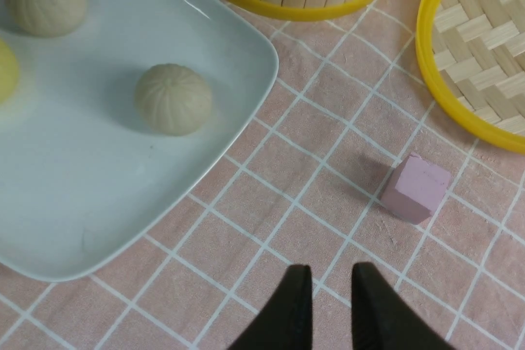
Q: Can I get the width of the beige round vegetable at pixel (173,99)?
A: about 4.9cm
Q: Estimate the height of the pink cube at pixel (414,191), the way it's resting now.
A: about 3.4cm
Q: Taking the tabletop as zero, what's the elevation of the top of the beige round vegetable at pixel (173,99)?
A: about 4.4cm
